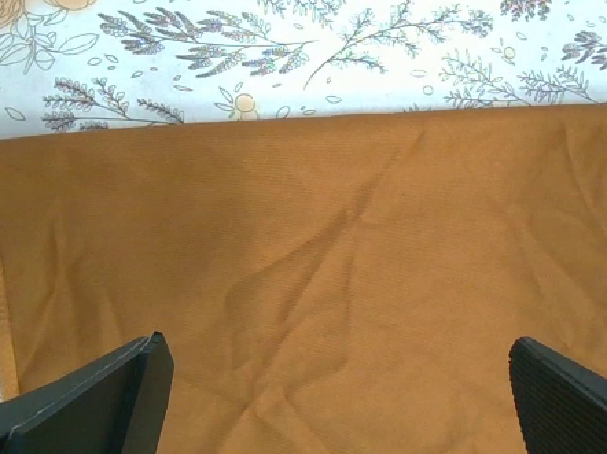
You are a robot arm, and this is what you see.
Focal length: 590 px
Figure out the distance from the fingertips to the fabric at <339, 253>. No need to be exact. ~0.19 m
